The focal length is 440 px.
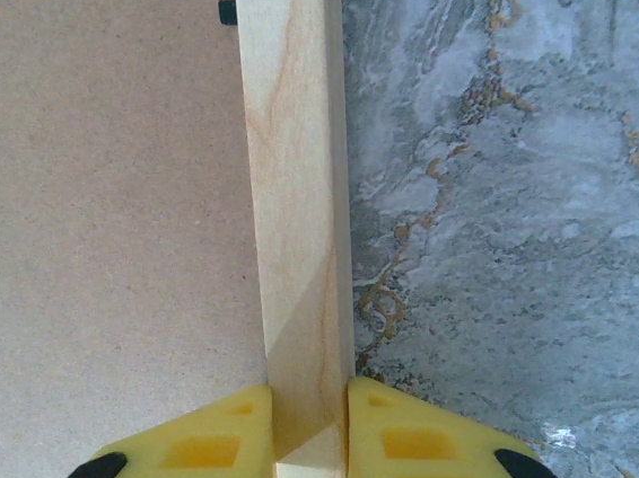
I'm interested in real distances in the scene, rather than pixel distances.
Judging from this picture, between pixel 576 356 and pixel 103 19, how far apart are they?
12.1cm

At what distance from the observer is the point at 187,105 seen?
9.4cm

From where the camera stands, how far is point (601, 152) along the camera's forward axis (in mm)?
77

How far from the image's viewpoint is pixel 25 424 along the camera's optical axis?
128 mm

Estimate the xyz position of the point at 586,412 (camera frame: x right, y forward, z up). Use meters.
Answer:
(0.053, 0.088, -0.034)

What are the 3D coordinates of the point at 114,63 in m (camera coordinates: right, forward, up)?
(-0.046, 0.096, 0.039)

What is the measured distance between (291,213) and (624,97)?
59 mm

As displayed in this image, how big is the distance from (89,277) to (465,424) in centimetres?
9.3

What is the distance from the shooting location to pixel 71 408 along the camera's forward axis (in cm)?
12.3

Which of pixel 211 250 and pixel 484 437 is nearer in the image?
pixel 484 437

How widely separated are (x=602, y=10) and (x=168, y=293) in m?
0.102

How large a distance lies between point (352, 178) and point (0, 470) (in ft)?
0.474

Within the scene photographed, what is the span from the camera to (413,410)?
0.077m

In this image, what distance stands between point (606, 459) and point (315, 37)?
0.322ft

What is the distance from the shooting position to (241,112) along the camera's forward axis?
9.1cm

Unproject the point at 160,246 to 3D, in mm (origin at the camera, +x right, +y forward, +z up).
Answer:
(-37, 103, -2)

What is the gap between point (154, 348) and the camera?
110mm

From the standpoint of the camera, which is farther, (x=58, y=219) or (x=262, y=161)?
(x=58, y=219)

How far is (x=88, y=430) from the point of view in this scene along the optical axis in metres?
0.123

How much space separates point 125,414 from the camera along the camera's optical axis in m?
0.118
